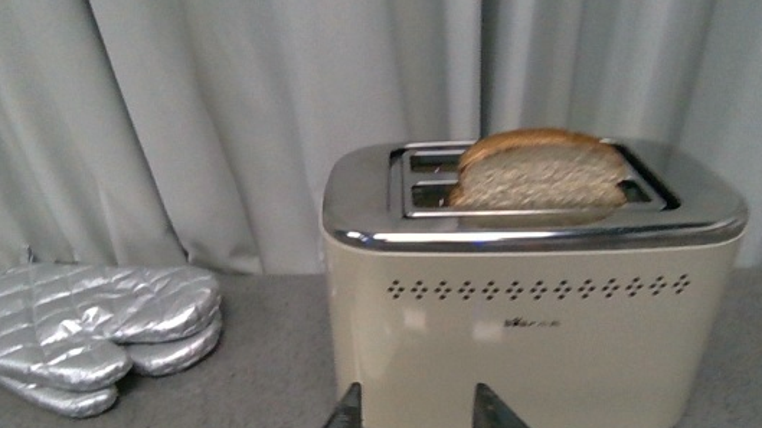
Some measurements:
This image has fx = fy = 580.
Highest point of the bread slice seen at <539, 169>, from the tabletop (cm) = 21.3
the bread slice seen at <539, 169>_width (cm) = 5.0
